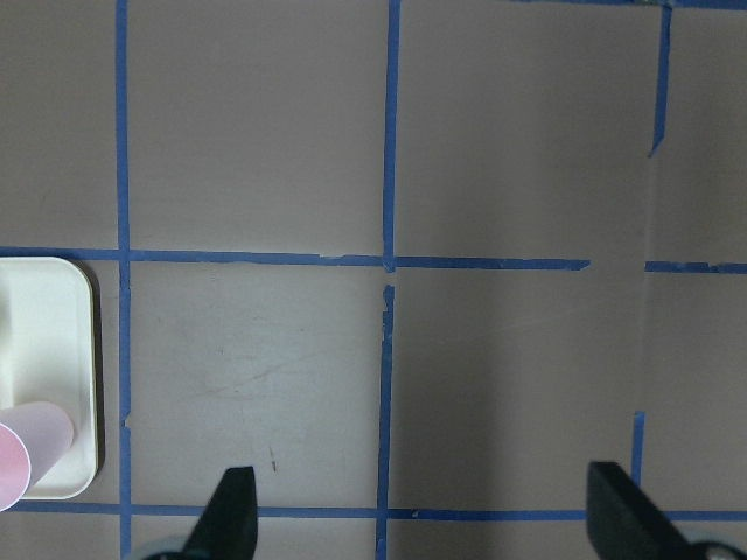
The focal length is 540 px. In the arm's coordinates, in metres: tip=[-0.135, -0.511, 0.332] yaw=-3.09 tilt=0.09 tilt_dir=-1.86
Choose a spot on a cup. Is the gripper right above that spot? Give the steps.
Cup: at (37, 431)
Where the gripper would land: (382, 333)
Error right in the image ≈ -0.287 m
Error up in the image ≈ -0.069 m
Image right, in the arm's axes = (cos(yaw), sin(yaw)) = (cos(-3.09), sin(-3.09)) = (-0.999, -0.052)
Image up, in the arm's axes = (-sin(yaw), cos(yaw)) = (0.052, -0.999)
Move = error right × image right + error up × image up = -0.287 × (-0.999, -0.052) + (-0.069) × (0.052, -0.999) = (0.283, 0.084) m
New position = tip + move = (-0.135, -0.511) + (0.283, 0.084) = (0.148, -0.427) m
Length of the move = √(0.283² + 0.084²) = 0.295 m
Lined up (within 0.02 m)? 0.295 ≥ 0.02, so no
